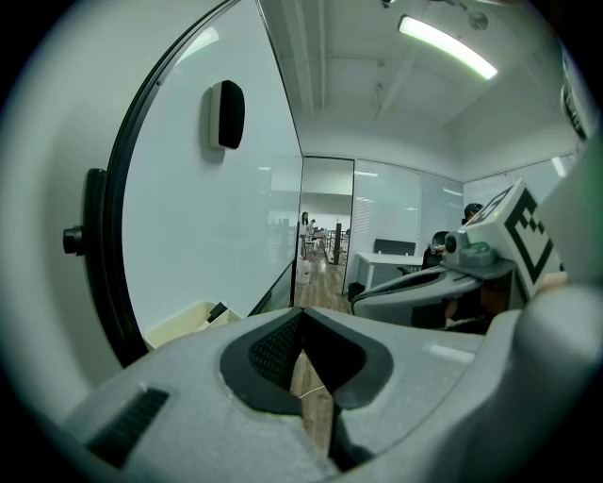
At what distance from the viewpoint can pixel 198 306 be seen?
0.626ft

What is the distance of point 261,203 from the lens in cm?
47.4

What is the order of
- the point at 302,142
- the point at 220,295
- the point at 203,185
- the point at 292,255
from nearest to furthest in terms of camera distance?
the point at 203,185
the point at 220,295
the point at 292,255
the point at 302,142

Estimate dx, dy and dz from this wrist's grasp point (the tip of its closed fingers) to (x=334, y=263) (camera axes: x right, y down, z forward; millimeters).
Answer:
(805, 546, 3397)

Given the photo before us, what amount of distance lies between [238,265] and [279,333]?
1.039ft

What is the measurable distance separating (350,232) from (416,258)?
1.252 m

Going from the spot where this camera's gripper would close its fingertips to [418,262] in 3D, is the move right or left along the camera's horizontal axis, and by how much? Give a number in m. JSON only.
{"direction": "right", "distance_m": 1.792}

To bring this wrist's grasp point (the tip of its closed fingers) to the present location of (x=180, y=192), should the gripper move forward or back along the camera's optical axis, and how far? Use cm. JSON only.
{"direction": "forward", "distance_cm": 4.9}

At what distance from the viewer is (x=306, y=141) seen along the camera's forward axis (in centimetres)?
221.5

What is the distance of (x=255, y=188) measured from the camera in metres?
0.413

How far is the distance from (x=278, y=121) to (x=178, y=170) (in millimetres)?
570

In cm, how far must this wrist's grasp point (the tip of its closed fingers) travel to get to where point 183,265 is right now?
19.8

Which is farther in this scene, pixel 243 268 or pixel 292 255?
pixel 292 255

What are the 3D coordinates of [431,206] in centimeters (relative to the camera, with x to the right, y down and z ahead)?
(244.4, -64.0, 210.7)

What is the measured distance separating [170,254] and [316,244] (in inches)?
131.25

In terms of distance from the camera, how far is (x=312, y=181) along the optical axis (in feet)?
8.713

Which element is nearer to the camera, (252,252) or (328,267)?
(252,252)

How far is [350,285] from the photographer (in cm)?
214.0

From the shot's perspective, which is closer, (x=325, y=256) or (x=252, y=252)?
(x=252, y=252)

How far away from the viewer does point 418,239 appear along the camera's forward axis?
2175mm

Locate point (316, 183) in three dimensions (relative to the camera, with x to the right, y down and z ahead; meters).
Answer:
(0.261, -1.102, 2.657)

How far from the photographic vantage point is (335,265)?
3470mm

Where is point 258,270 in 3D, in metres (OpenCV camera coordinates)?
(-0.158, 0.109, 0.491)

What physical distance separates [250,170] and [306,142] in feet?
7.893

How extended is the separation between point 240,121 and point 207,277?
11.24 inches

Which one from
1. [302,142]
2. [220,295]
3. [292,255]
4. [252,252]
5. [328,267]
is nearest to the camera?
[220,295]

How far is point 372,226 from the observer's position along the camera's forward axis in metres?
2.235
